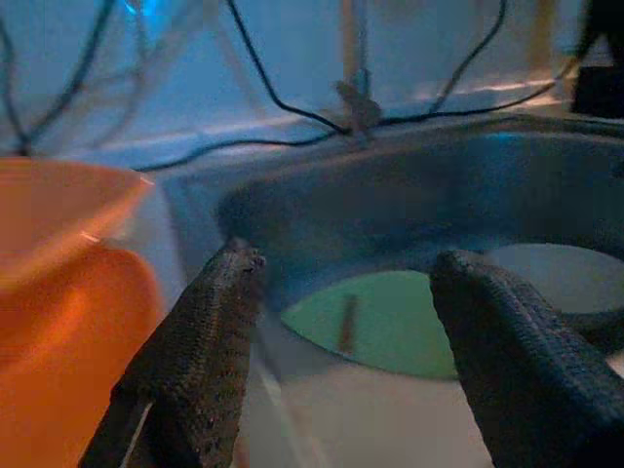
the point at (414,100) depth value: 24 inches
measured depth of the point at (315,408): 6 inches
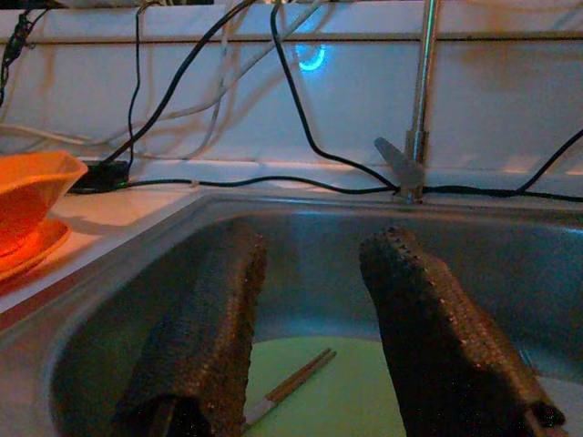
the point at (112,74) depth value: 20 inches
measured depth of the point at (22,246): 11 inches
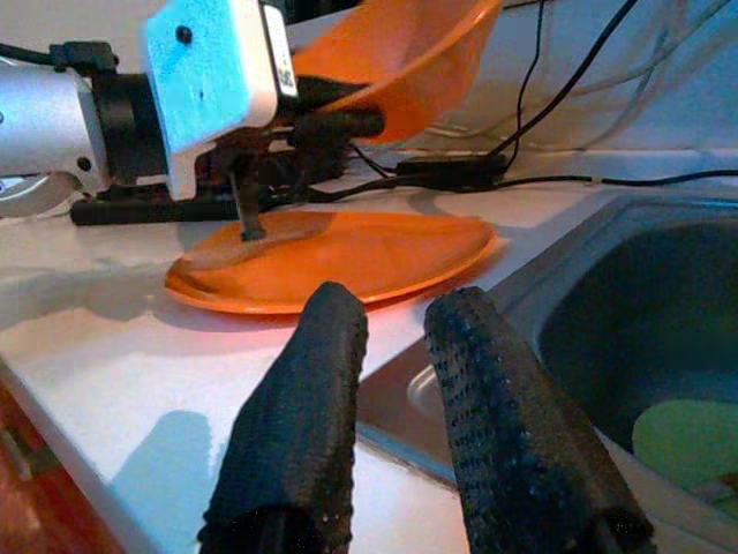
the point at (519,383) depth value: 3 inches
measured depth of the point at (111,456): 7 inches
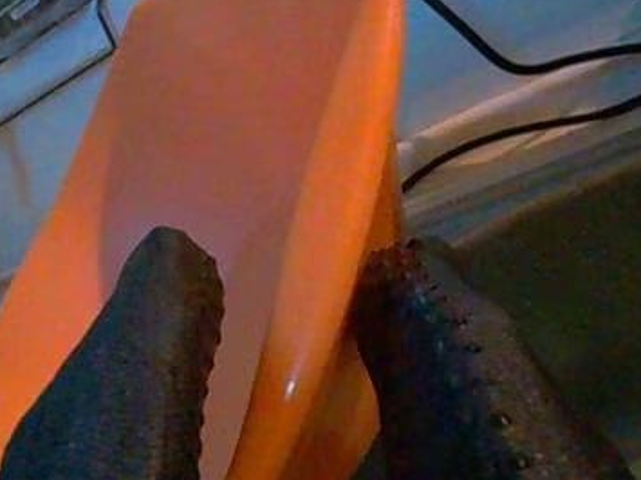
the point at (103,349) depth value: 3 inches
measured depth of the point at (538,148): 19 inches
